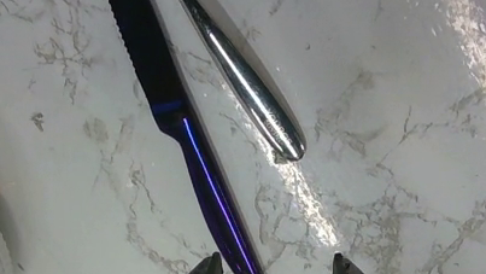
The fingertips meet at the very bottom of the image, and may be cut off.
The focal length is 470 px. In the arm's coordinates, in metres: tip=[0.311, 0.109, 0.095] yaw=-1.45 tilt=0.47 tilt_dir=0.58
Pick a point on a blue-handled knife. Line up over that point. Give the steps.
Blue-handled knife: pixel (200, 176)
Where the gripper would land: (315, 169)
Error right in the picture: about -0.056 m
Error up in the picture: about -0.006 m
Picture right, in the arm's axes = (cos(yaw), sin(yaw)) = (cos(-1.45), sin(-1.45)) = (0.121, -0.993)
Picture up, in the arm's axes = (-sin(yaw), cos(yaw)) = (0.993, 0.121)
Move = error right * picture right + error up * picture up = -0.056 * (0.121, -0.993) + (-0.006) * (0.993, 0.121) = (-0.013, 0.055) m
Goal = tip + move = (0.311, 0.109) + (-0.013, 0.055) = (0.298, 0.164) m
Length of the move = sqrt((-0.013)^2 + 0.055^2) = 0.057 m
Lined up before moving (within 0.02 m)? 0.057 >= 0.02, so no
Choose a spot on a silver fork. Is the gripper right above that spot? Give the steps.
Silver fork: pixel (243, 92)
Where the gripper would land: (315, 169)
Error right in the picture: about -0.034 m
Error up in the picture: about 0.035 m
Picture right, in the arm's axes = (cos(yaw), sin(yaw)) = (cos(-1.45), sin(-1.45)) = (0.121, -0.993)
Picture up, in the arm's axes = (-sin(yaw), cos(yaw)) = (0.993, 0.121)
Move = error right * picture right + error up * picture up = -0.034 * (0.121, -0.993) + 0.035 * (0.993, 0.121) = (0.031, 0.038) m
Goal = tip + move = (0.311, 0.109) + (0.031, 0.038) = (0.342, 0.147) m
Length of the move = sqrt(0.031^2 + 0.038^2) = 0.049 m
Lined up (within 0.02 m)? 0.049 >= 0.02, so no
